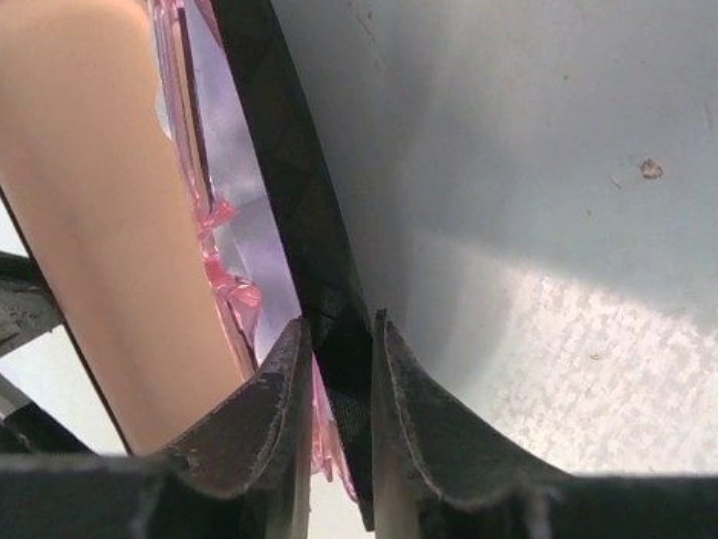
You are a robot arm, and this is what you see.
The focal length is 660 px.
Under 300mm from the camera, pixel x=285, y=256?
yep

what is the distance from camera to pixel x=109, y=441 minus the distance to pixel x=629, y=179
199mm

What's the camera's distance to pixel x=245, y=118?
136mm

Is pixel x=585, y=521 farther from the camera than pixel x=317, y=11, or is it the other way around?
pixel x=317, y=11

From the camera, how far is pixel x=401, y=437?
82mm

